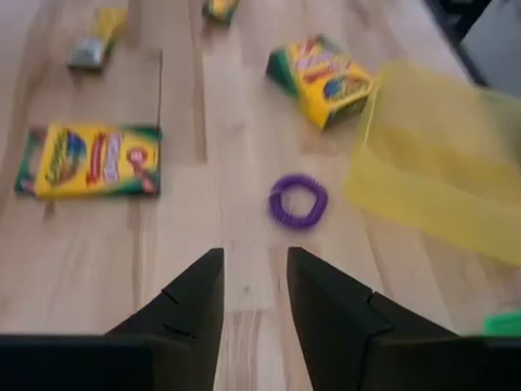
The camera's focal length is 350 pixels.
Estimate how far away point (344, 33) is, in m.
0.444
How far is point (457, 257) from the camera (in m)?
0.292
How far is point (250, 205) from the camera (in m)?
0.299
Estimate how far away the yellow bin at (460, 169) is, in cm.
31.2
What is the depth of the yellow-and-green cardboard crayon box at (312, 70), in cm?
37.2
